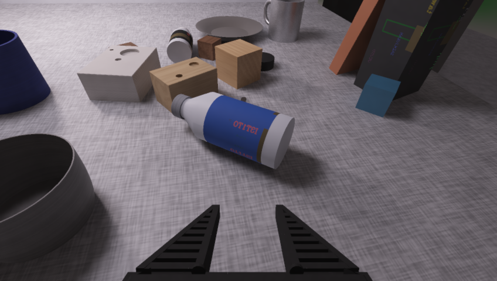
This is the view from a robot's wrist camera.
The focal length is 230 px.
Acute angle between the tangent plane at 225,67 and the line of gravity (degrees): 0°
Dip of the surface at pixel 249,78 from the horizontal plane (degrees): 90°
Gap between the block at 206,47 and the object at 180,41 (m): 0.011 m
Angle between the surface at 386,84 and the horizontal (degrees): 0°
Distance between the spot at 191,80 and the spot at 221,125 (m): 0.112 m
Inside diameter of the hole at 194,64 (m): 0.015 m
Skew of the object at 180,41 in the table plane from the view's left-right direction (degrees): 82°
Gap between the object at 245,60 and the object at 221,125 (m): 0.091 m
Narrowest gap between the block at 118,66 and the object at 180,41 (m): 0.028 m
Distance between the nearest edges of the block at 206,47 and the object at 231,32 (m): 0.040 m
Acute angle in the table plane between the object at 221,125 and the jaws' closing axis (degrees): 27°
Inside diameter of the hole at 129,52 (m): 0.030 m
